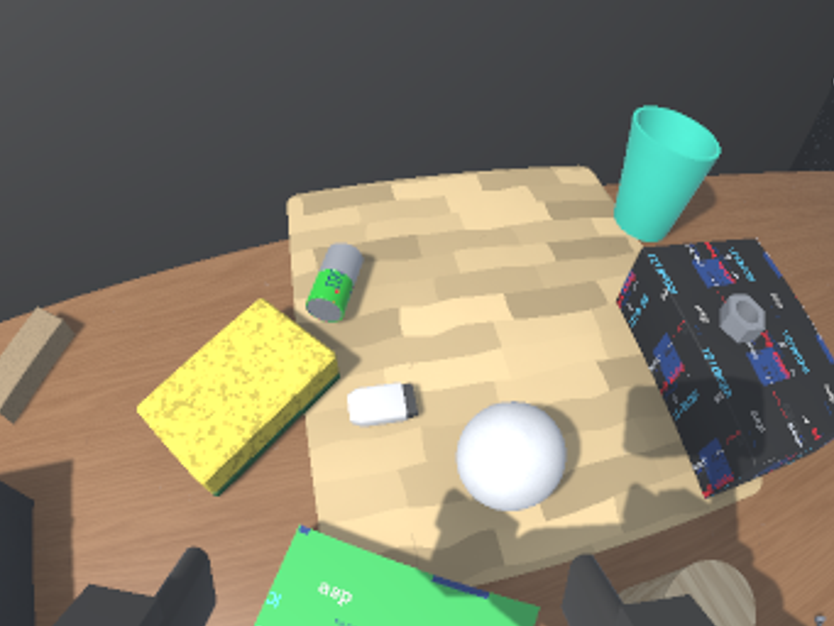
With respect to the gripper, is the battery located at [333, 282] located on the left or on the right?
left
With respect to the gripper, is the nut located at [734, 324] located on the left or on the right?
right
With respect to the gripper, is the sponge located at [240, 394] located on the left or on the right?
left
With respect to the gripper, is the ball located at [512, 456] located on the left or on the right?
right
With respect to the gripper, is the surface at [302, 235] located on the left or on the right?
left
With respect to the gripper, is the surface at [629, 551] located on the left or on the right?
right
